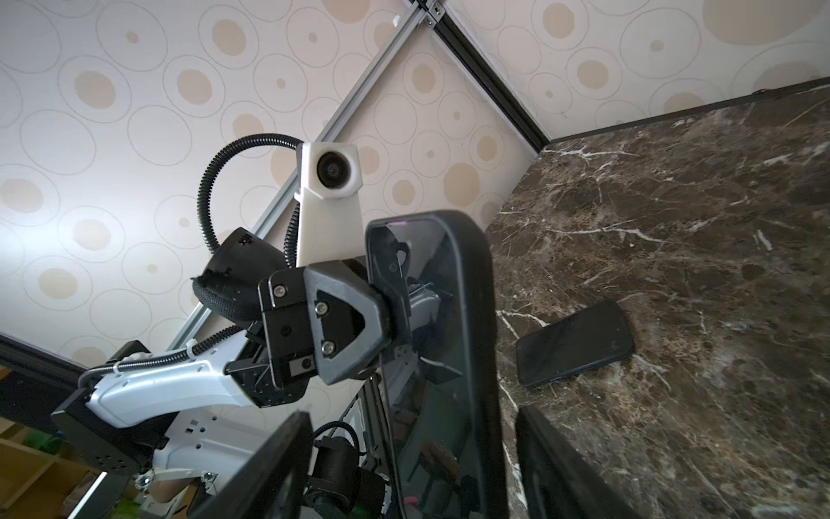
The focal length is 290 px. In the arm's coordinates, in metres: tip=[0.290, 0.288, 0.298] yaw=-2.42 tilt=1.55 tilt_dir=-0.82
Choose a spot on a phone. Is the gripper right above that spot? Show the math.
Phone: pixel (589, 339)
Going straight down, the gripper lands: below the image
Error right in the image ≈ 0.027 m
Error up in the image ≈ 0.205 m
Image right, in the arm's axes = (cos(yaw), sin(yaw)) = (cos(-2.42), sin(-2.42)) = (-0.751, -0.661)
Image up, in the arm's axes = (-sin(yaw), cos(yaw)) = (0.661, -0.751)
Move = error right × image right + error up × image up = 0.027 × (-0.751, -0.661) + 0.205 × (0.661, -0.751) = (0.115, -0.172) m
Goal = tip + move = (0.290, 0.288) + (0.115, -0.172) = (0.405, 0.116) m
Distance to move = √(0.115² + (-0.172)²) = 0.207 m
Lined up (within 0.02 m)? 0.207 ≥ 0.02, so no
